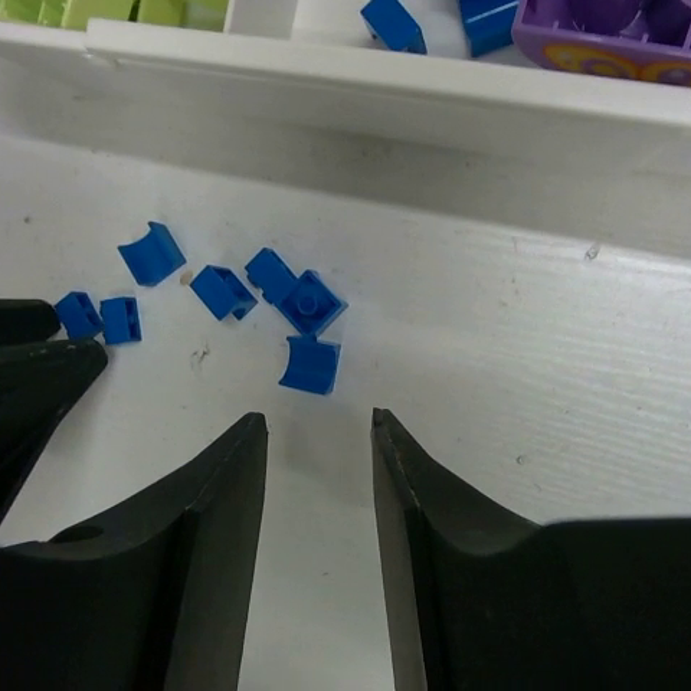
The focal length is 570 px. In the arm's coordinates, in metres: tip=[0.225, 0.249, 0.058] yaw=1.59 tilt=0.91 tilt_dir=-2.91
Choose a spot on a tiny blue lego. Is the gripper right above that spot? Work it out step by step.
Tiny blue lego: pixel (151, 258)
Where the gripper would land: (352, 410)
Gap right in the image ~ -0.067 m
Gap up in the image ~ 0.051 m
Image right, in the arm's axes = (cos(yaw), sin(yaw)) = (cos(1.59), sin(1.59)) = (-0.019, 1.000)
Image up, in the arm's axes = (-sin(yaw), cos(yaw)) = (-1.000, -0.019)
Move = gap right * image right + gap up * image up = -0.067 * (-0.019, 1.000) + 0.051 * (-1.000, -0.019) = (-0.050, -0.068) m
New position = tip + move = (0.225, 0.249) + (-0.050, -0.068) = (0.175, 0.181) m
Distance to move = sqrt((-0.050)**2 + (-0.068)**2) = 0.084 m
Lined up (within 0.02 m)? 0.084 >= 0.02, so no
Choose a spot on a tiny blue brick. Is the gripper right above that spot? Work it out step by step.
Tiny blue brick: pixel (120, 313)
Where the gripper would land: (352, 410)
Gap right in the image ~ -0.080 m
Gap up in the image ~ 0.034 m
Image right, in the arm's axes = (cos(yaw), sin(yaw)) = (cos(1.59), sin(1.59)) = (-0.019, 1.000)
Image up, in the arm's axes = (-sin(yaw), cos(yaw)) = (-1.000, -0.019)
Move = gap right * image right + gap up * image up = -0.080 * (-0.019, 1.000) + 0.034 * (-1.000, -0.019) = (-0.032, -0.081) m
New position = tip + move = (0.225, 0.249) + (-0.032, -0.081) = (0.193, 0.168) m
Distance to move = sqrt((-0.032)**2 + (-0.081)**2) = 0.087 m
Lined up (within 0.02 m)? 0.087 >= 0.02, so no
